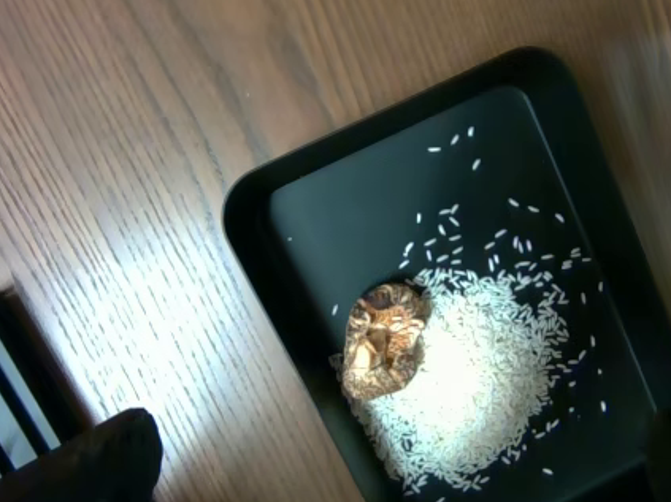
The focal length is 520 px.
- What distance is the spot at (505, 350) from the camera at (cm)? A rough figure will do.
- Approximately 29 cm.
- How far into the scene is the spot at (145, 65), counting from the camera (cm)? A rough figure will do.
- Close to 28 cm.
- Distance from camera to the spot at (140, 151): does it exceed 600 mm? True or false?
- False.
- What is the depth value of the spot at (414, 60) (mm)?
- I'd estimate 281 mm.
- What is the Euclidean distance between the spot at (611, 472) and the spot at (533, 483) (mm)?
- Roughly 51 mm.
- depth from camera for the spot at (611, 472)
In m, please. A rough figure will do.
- It's roughly 0.30 m from the lens.
